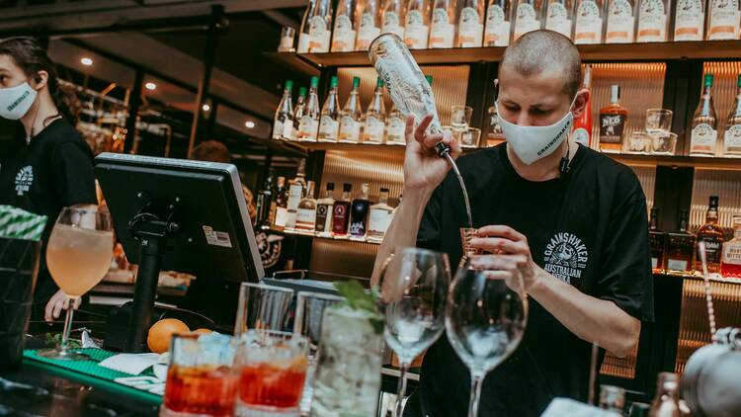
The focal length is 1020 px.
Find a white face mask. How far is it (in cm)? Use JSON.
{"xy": [535, 136], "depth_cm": 207.9}
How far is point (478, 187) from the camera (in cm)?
220.2
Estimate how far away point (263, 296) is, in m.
1.48
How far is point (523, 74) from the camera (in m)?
2.02
